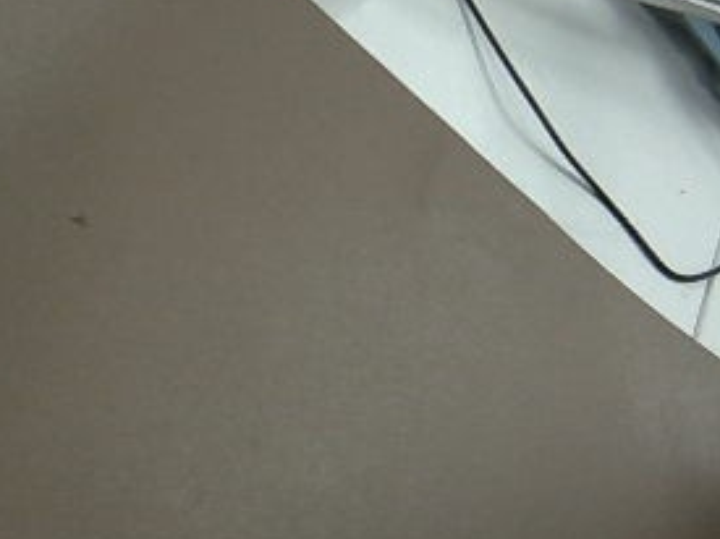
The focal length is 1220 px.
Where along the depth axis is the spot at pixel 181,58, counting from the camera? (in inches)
I'd estimate 13.2 in.

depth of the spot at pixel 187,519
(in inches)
11.4 in.

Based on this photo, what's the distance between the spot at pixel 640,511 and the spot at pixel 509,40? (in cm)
~28.3 cm

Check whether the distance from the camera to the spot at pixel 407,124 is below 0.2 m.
no

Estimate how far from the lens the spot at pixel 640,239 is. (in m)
Around 0.607 m.

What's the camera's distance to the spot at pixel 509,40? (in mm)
I'd estimate 599 mm.

